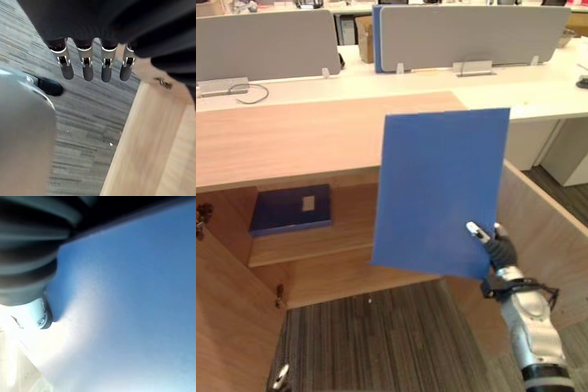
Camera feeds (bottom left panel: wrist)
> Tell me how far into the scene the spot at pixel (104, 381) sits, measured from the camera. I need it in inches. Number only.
5.6
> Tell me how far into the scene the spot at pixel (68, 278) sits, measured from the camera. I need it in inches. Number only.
3.5
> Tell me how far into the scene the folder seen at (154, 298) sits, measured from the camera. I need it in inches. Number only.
2.3
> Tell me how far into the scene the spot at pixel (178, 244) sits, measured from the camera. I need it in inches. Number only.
1.8
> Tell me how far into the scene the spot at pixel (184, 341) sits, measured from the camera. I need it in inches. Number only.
2.5
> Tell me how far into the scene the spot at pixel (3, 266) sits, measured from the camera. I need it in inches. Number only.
2.2
